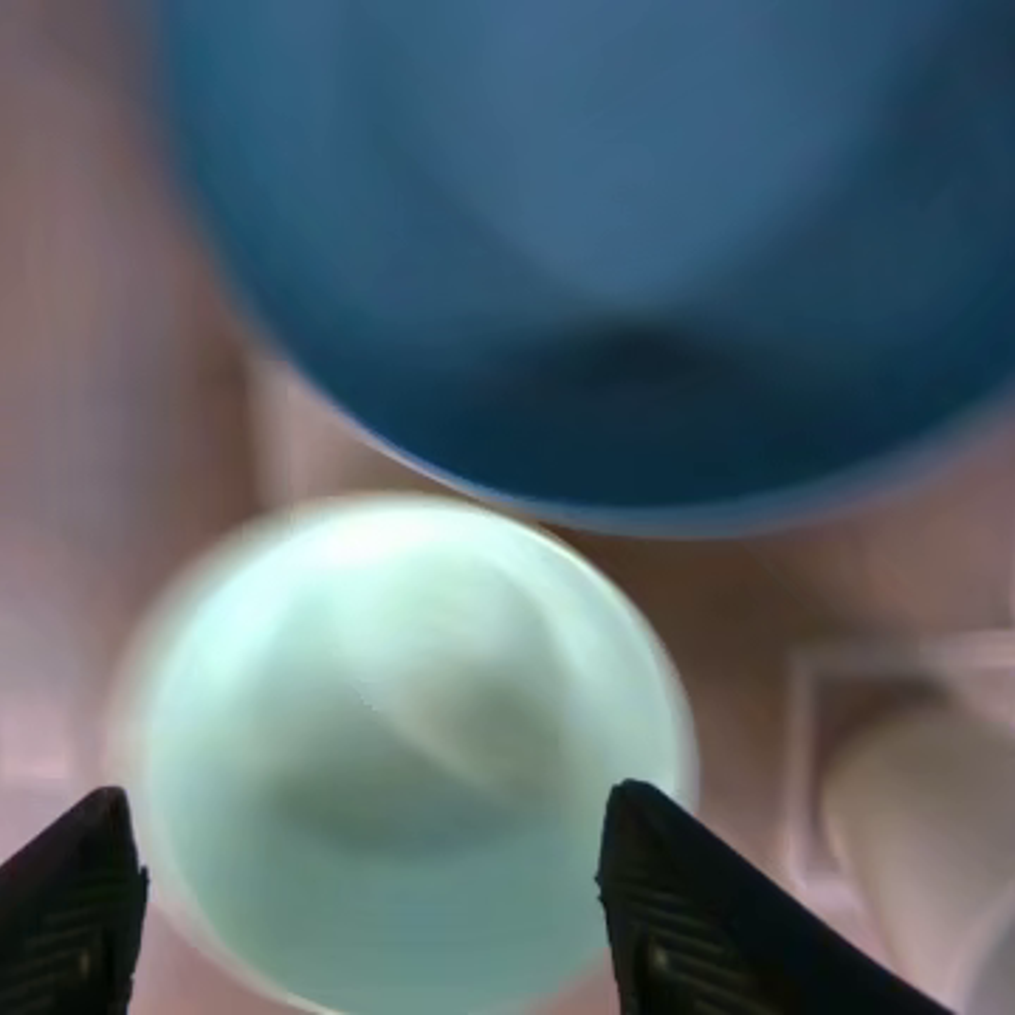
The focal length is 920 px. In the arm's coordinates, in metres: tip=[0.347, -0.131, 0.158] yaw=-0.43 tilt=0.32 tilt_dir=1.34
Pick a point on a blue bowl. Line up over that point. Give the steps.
Blue bowl: pixel (663, 249)
Where the gripper would land: (415, 556)
Error right in the picture ≈ 0.059 m
Error up in the picture ≈ 0.079 m
Picture right, in the arm's axes = (cos(yaw), sin(yaw)) = (cos(-0.43), sin(-0.43)) = (0.909, -0.417)
Picture up, in the arm's axes = (-sin(yaw), cos(yaw)) = (0.417, 0.909)
Move = error right × picture right + error up × picture up = 0.059 × (0.909, -0.417) + 0.079 × (0.417, 0.909) = (0.087, 0.047) m
Goal = tip + move = (0.347, -0.131) + (0.087, 0.047) = (0.434, -0.084) m
Length of the move = √(0.087² + 0.047²) = 0.099 m
Lined up to begin with (within 0.02 m)? 0.099 ≥ 0.02, so no
